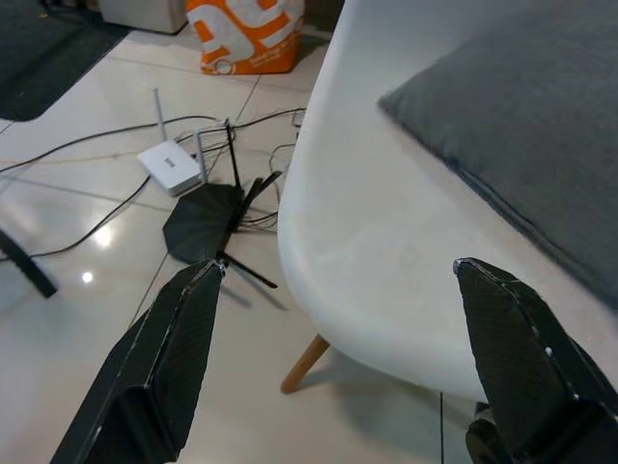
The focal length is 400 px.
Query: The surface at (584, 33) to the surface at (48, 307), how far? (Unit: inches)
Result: ~35.9 inches
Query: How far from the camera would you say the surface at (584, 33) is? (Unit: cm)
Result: It's 37.8 centimeters away.
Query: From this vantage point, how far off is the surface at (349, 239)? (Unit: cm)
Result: Approximately 39.1 centimeters.
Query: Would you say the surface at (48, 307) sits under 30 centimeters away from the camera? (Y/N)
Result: N
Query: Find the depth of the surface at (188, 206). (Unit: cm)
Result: About 85.3 centimeters.
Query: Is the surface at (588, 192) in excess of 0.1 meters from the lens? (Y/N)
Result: Y
